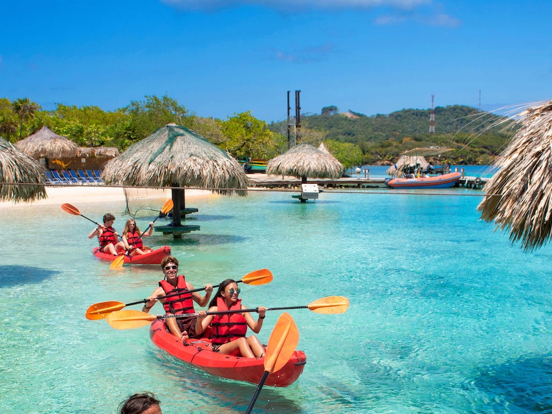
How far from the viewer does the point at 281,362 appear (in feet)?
13.5

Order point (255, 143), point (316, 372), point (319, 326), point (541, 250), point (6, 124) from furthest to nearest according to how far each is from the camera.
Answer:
point (255, 143) → point (6, 124) → point (541, 250) → point (319, 326) → point (316, 372)

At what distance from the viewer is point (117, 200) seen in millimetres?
24424

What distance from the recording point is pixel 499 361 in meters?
6.05

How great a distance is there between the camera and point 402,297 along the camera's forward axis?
28.3ft

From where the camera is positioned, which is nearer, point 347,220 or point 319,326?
point 319,326

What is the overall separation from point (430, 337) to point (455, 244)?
703 cm

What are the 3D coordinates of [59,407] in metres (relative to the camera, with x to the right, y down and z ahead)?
(-1.59, 1.47, 5.00)

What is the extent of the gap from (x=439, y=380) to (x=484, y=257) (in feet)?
21.5

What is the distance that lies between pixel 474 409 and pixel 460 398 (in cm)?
21

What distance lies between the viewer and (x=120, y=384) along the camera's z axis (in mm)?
5445

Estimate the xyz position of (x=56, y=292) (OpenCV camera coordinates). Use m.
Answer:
(-2.82, 1.10, 8.74)

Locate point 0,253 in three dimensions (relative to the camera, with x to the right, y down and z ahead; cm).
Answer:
(-487, 83, 1203)

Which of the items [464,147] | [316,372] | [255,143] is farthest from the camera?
[255,143]

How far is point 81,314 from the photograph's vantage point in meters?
7.65

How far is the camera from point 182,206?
1599cm

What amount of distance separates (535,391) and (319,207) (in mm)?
17709

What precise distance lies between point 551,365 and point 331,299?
2065mm

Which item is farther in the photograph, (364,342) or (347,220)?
(347,220)

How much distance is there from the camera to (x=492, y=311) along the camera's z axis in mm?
7875

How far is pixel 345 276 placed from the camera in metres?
10.1

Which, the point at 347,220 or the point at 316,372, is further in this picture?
the point at 347,220

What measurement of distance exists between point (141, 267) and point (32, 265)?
1789mm
